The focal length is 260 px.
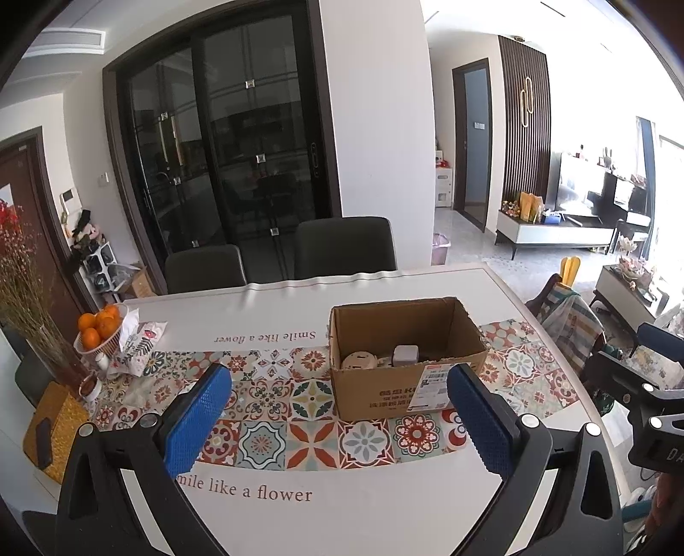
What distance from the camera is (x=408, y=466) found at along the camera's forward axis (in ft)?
1.137

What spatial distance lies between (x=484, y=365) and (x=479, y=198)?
372.5 cm

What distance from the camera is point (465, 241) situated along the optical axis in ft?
8.690

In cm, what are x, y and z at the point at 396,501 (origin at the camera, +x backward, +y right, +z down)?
(-30.0, 8.7, 32.1)

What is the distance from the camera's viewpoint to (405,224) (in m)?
1.631

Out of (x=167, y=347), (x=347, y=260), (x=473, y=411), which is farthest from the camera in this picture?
(x=347, y=260)

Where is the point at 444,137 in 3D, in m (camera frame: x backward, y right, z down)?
(-3.260, 1.589, -2.310)

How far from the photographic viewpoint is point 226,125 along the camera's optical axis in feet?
4.262

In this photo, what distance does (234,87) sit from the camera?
115.8 centimetres

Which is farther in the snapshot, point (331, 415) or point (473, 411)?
point (331, 415)

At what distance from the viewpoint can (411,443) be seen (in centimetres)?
38.2

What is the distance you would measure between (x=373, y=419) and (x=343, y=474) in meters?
0.114

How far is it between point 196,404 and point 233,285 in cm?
87.1

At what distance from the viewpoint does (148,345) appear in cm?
58.5

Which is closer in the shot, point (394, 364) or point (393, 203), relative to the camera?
point (394, 364)

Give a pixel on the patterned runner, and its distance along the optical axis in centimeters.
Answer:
(274,398), 48.7 centimeters

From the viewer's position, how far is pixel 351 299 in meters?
0.738

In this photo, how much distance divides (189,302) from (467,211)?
12.110 ft
